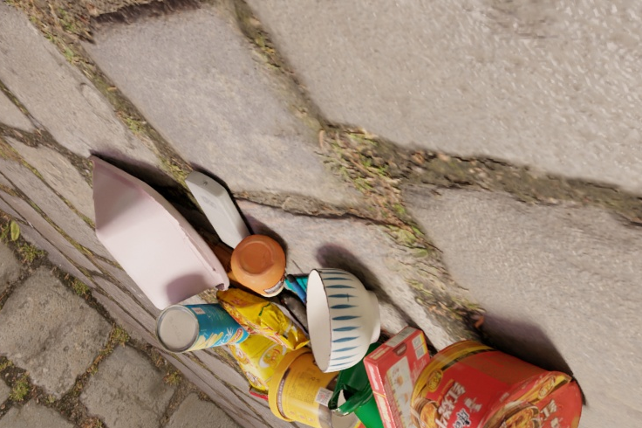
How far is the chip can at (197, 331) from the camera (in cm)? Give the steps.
Edges: (157, 338), (241, 325)
True size across the view ~ 12.8 cm
Apparent size = sqrt((241 - 157)**2 + (338 - 325)**2) = 85 px
Focal length ~ 800 px
Depth = focal length * true size / apparent size = 800 * 12.8 / 85 = 120.5 cm
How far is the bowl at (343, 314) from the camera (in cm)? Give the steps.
Edges: (339, 269), (339, 371)
True size across the view ~ 11.4 cm
Apparent size = 371 - 269 = 102 px
Depth = focal length * true size / apparent size = 800 * 11.4 / 102 = 89.4 cm
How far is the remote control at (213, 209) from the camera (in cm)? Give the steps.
Edges: (194, 170), (240, 242)
True size across the view ~ 10.6 cm
Apparent size = sqrt((240 - 194)**2 + (242 - 170)**2) = 85 px
Depth = focal length * true size / apparent size = 800 * 10.6 / 85 = 99.8 cm
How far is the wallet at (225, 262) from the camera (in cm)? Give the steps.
Edges: (194, 227), (258, 293)
True size across the view ~ 13.6 cm
Apparent size = sqrt((258 - 194)**2 + (293 - 227)**2) = 92 px
Depth = focal length * true size / apparent size = 800 * 13.6 / 92 = 118.3 cm
